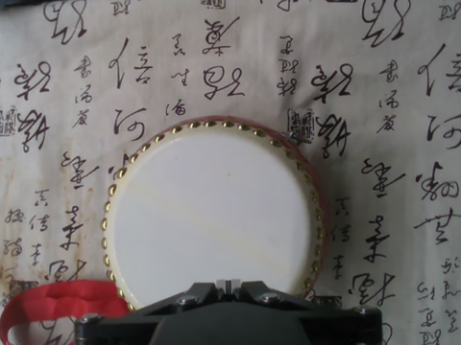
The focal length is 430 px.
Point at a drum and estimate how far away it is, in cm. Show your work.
Pixel: (212, 218)
Edges: (103, 219), (320, 200)
Apparent size = √((320 − 103)² + (219 − 200)²) = 218 px
Real size ≈ 16.1 cm
Distance from the camera = focal length × real size ÷ apparent size = 430 × 16.1 ÷ 218 = 31.8 cm
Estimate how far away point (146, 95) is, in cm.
43.5
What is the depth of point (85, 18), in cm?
43.6
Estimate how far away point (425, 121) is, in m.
0.410
